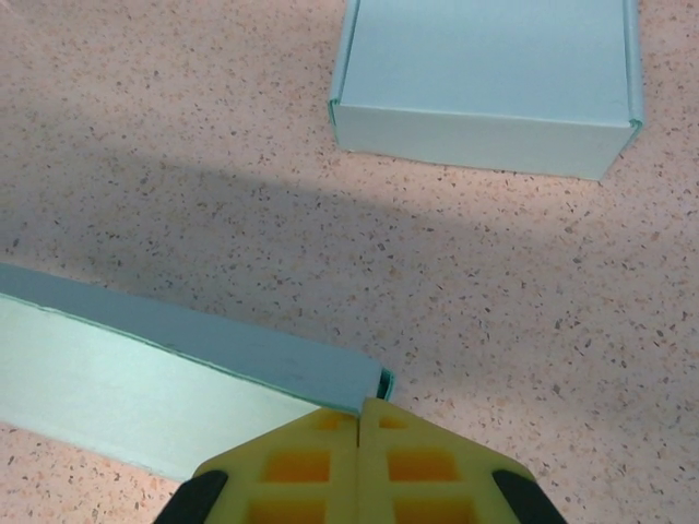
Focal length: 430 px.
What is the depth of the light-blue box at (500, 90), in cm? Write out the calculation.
Physical size: about 15.2 cm
Edge pixels: (331, 90), (641, 90)
Size in the image = 641 - 331 = 310 px
Distance = focal length * physical size / size in the image = 430 * 15.2 / 310 = 21.1 cm
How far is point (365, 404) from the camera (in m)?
0.087
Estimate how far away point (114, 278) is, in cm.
24.5
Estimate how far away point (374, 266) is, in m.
0.232
